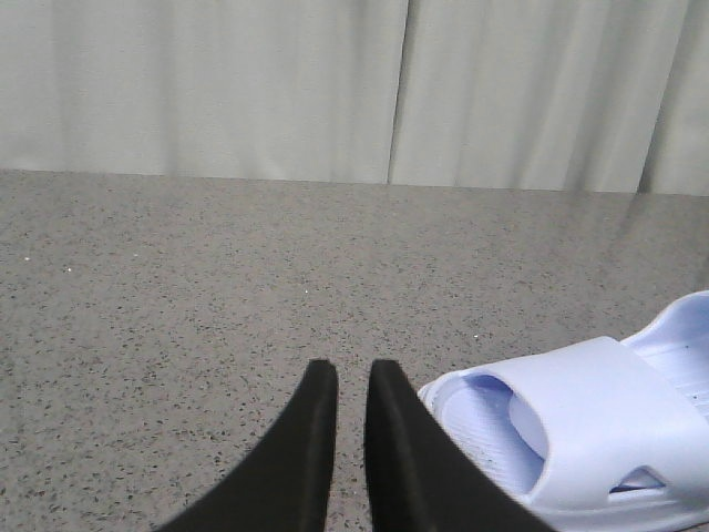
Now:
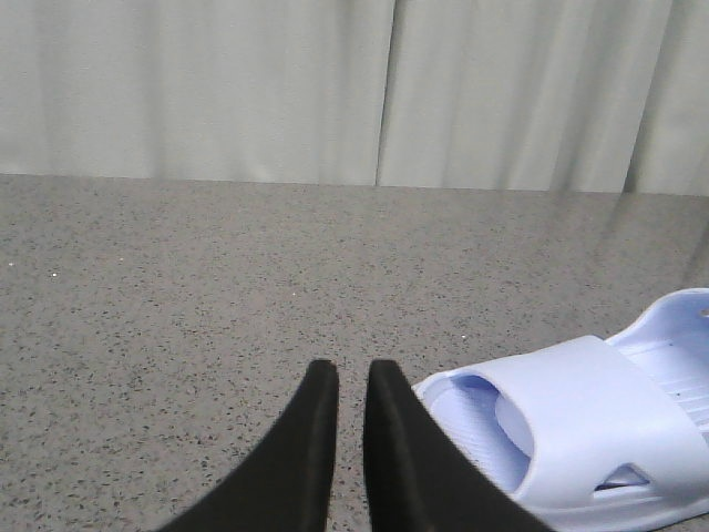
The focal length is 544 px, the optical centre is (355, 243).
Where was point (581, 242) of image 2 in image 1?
[594, 242]
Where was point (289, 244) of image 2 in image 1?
[301, 241]
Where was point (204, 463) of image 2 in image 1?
[217, 459]
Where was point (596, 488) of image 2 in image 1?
[611, 490]
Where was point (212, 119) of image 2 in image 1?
[225, 116]
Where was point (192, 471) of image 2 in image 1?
[205, 466]
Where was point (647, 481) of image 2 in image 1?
[663, 484]
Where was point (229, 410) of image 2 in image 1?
[242, 406]
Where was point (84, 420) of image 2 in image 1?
[99, 414]
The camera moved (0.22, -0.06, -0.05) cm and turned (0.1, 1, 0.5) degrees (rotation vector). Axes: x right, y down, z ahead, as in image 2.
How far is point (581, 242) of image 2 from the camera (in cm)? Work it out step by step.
Same point in image 1: (594, 242)
Lens distortion: small
With the camera's turn undone = (594, 242) rotated by (-0.1, -1, -0.5) degrees = (583, 241)
Disparity in x = 583 - 581 = 2 px, too small to triangulate
Estimated depth ≈ 59.3 cm
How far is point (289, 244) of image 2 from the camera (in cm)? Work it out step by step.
Same point in image 1: (301, 241)
Lens distortion: small
With the camera's turn undone = (301, 241) rotated by (-0.1, -1, -0.5) degrees = (291, 242)
Disparity in x = 291 - 289 = 2 px, too small to triangulate
Estimated depth ≈ 48.6 cm
